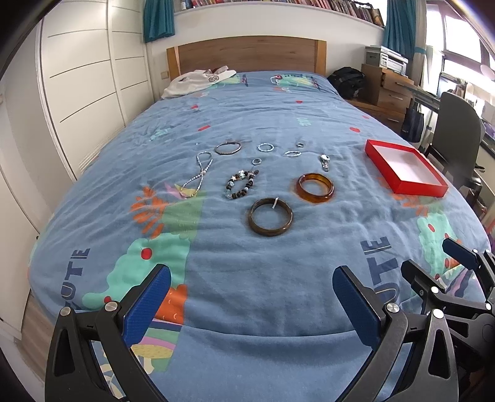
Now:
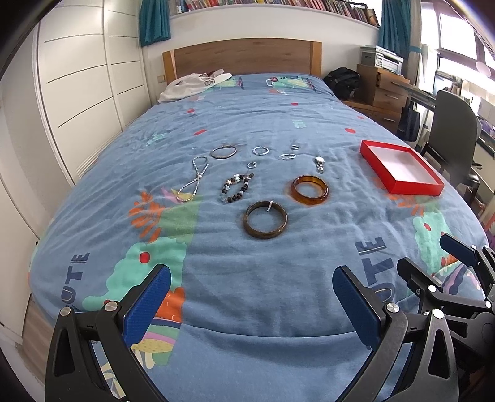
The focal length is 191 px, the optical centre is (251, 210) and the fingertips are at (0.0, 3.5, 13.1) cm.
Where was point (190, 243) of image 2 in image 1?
[194, 239]
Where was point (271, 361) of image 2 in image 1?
[273, 362]
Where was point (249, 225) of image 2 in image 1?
[254, 222]
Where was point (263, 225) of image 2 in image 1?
[268, 222]
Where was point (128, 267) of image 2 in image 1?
[129, 263]
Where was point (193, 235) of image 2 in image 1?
[197, 232]
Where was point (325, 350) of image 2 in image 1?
[329, 349]
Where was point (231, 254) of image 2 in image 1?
[235, 251]
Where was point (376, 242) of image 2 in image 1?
[381, 242]
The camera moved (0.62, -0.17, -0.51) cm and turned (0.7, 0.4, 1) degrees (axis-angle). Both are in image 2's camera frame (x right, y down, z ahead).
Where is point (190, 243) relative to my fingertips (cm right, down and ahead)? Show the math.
Match in image 1: (194, 239)
Lens distortion: small
Corrected for the turn = (194, 239) rotated by (-0.7, -0.4, -1) degrees = (193, 242)
Shift in x = 193 - 190 = 3 px, too small to triangulate
Depth by eye ~ 28.8 cm
Right of the camera ~ -9.6 cm
Down from the camera ~ 5.2 cm
From the fingertips = (right, down, depth) - fingertips = (-9.6, 5.2, 28.8) - (0.0, 3.5, 13.1) = (-9.6, 1.7, 15.7) cm
Between the fingers? no
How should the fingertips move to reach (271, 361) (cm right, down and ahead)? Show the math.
Match in image 1: (273, 362)
Lens distortion: too large to triangulate
Depth by eye ~ 16.7 cm
Right of the camera ~ 2.3 cm
Down from the camera ~ 17.2 cm
From the fingertips = (right, down, depth) - fingertips = (2.3, 17.2, 16.7) - (0.0, 3.5, 13.1) = (2.3, 13.7, 3.6) cm
Between the fingers? no
